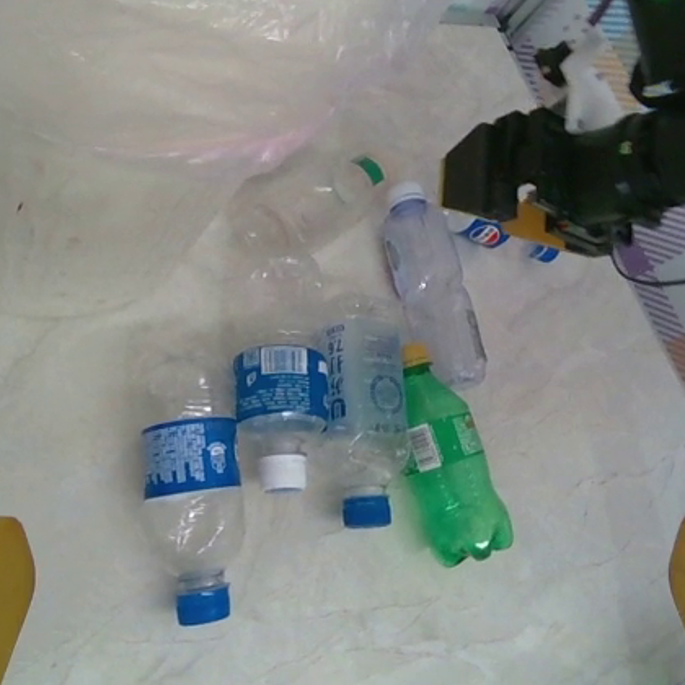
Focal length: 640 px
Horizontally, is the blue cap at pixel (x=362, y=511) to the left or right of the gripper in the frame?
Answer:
right
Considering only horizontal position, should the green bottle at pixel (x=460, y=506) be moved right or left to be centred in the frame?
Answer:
left
